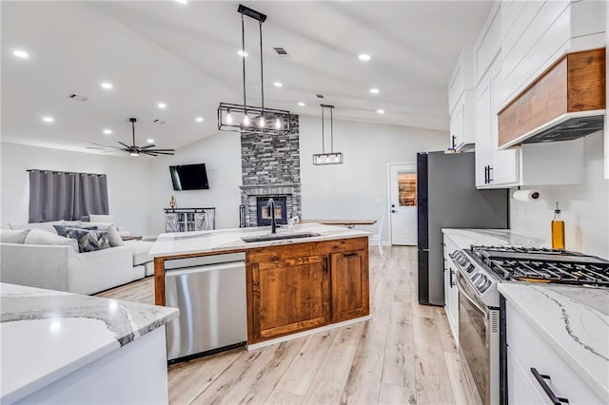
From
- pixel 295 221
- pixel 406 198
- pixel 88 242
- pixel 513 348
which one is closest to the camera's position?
pixel 513 348

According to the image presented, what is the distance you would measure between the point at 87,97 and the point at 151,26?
234 cm

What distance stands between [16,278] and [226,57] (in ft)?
13.3

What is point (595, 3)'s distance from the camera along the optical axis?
1.13 meters

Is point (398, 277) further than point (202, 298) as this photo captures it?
Yes

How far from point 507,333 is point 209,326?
1.95 meters

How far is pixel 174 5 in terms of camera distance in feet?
10.4

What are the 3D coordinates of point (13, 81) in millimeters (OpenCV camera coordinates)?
(-4125, -1721, 4344)

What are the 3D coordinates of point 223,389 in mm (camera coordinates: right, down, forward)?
(-526, 1210, 1980)

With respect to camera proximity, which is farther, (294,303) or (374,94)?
(374,94)

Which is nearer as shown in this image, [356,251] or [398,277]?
[356,251]

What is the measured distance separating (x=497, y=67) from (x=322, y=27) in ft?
5.10

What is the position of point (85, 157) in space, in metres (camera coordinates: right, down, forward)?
(-5.61, -1.16, 7.83)

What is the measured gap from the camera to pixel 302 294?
8.73 ft

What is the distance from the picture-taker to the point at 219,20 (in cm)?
332

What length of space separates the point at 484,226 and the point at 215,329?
8.99 ft

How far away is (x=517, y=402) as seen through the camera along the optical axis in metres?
1.16

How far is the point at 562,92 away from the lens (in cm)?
118

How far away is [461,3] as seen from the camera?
220 centimetres

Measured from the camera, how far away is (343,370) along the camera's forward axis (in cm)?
216

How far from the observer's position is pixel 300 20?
2.88 m

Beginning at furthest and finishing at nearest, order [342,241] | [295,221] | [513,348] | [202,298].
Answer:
[295,221] → [342,241] → [202,298] → [513,348]

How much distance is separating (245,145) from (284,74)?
164 inches
